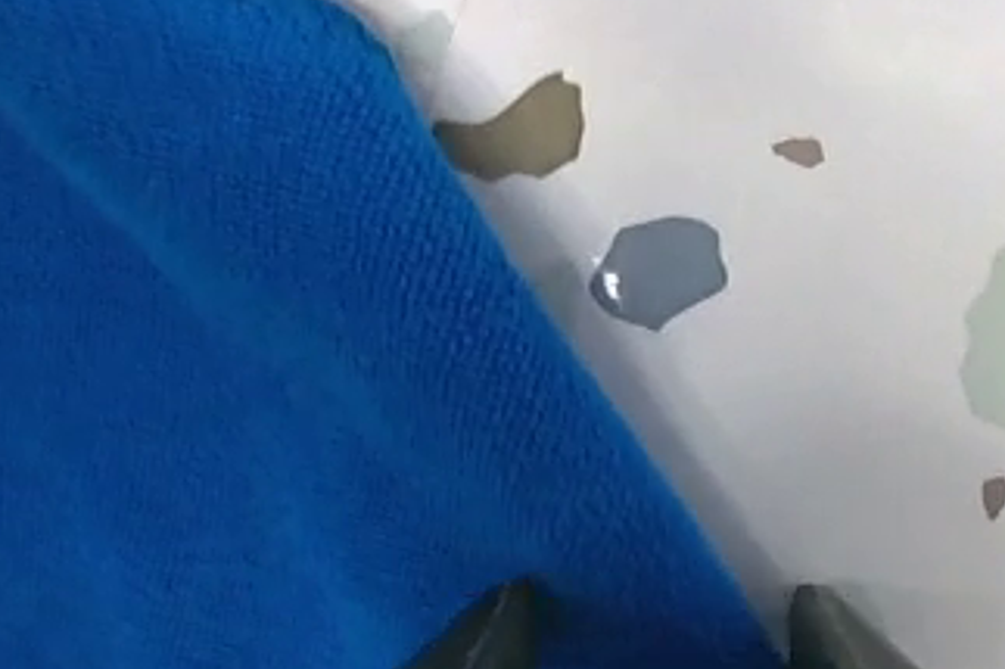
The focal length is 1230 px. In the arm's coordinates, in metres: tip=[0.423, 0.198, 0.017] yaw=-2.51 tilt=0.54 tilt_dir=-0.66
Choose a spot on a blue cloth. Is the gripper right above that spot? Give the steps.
Blue cloth: at (110, 387)
Where the gripper would land: (660, 614)
Gap right in the image ≈ -0.069 m
Gap up in the image ≈ 0.026 m
Image right, in the arm's axes = (cos(yaw), sin(yaw)) = (cos(-2.51), sin(-2.51)) = (-0.807, -0.590)
Image up, in the arm's axes = (-sin(yaw), cos(yaw)) = (0.590, -0.807)
Move = gap right × image right + gap up × image up = -0.069 × (-0.807, -0.590) + 0.026 × (0.590, -0.807) = (0.071, 0.020) m
Goal = tip + move = (0.423, 0.198) + (0.071, 0.020) = (0.494, 0.218) m
Length of the move = √(0.071² + 0.020²) = 0.074 m
Lined up (within 0.02 m)? 0.074 ≥ 0.02, so no
